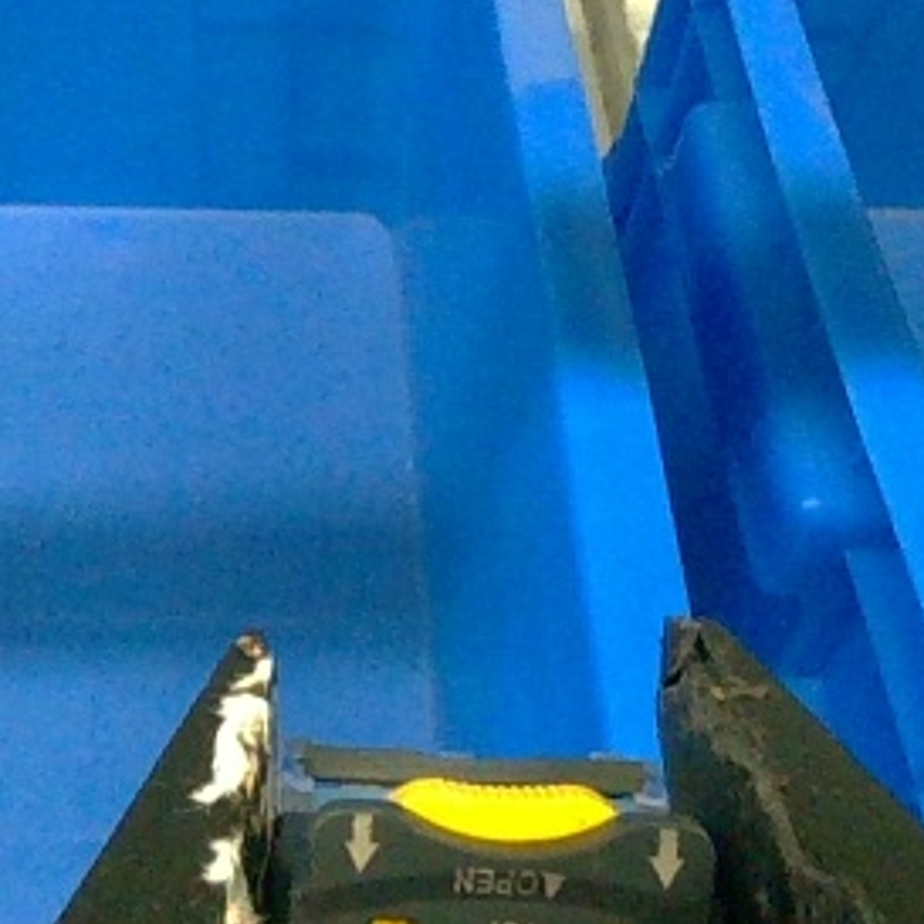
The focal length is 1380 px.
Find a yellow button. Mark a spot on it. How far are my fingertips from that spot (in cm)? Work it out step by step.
Where the fingertips would meet: pixel (476, 687), depth ≈ 10.0 cm
Yellow button: pixel (516, 814), depth ≈ 8.6 cm
Ahead = object depth - fingertip depth = 8.6 - 10.0 = -1.4 cm
Right of the fingertips ≈ 0.1 cm
Down from the fingertips ≈ 0.5 cm
Total distance = √(ahead² + right² + down²) = √((-1.4)² + 0.1² + 0.5²) = 1.5 cm
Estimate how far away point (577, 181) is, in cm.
26.4
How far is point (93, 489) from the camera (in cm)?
40.0
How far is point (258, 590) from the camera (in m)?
0.384
